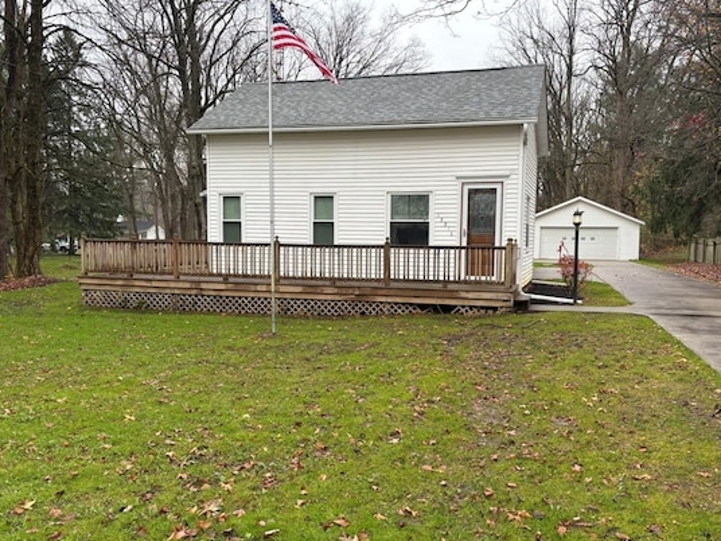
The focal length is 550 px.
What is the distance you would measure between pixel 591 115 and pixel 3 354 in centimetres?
3764

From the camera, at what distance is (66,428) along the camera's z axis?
5054 millimetres

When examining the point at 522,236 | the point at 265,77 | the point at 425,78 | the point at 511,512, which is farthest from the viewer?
the point at 265,77

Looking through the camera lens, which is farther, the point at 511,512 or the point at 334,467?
the point at 334,467

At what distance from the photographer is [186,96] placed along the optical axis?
20.9 metres

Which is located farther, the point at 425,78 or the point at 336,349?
the point at 425,78

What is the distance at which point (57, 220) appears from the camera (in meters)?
35.1

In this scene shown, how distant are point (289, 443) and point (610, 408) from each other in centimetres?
311

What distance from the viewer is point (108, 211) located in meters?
36.7

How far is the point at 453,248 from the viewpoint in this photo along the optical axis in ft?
33.8

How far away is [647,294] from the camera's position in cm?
1375

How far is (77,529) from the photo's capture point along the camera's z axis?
3366 mm

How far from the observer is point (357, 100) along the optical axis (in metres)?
13.5

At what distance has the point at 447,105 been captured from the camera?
12193mm

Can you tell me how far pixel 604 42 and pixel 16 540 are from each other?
3640 centimetres

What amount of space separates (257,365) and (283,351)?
840 mm

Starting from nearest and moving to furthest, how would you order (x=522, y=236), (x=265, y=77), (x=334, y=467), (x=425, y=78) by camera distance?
(x=334, y=467) < (x=522, y=236) < (x=425, y=78) < (x=265, y=77)

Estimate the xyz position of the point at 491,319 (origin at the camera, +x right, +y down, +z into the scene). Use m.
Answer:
(2.47, 0.93, 10.19)

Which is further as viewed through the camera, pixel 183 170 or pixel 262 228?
pixel 183 170

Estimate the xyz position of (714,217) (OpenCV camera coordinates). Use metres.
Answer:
(19.10, -2.86, 28.91)

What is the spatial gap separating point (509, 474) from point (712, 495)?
4.34 ft

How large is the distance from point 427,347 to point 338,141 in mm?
6293

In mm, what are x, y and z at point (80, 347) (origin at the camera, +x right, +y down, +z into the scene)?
(-4324, 1198, 8563)
